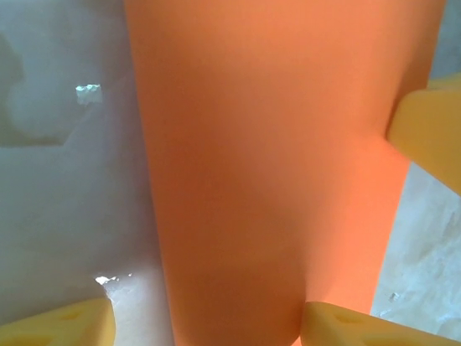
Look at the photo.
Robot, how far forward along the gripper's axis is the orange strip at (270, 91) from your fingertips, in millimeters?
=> 18 millimeters.
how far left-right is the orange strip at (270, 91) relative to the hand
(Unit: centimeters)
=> 1.5 centimeters to the right.
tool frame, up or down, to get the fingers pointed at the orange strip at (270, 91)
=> Up.
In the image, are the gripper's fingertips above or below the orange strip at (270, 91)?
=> Below.
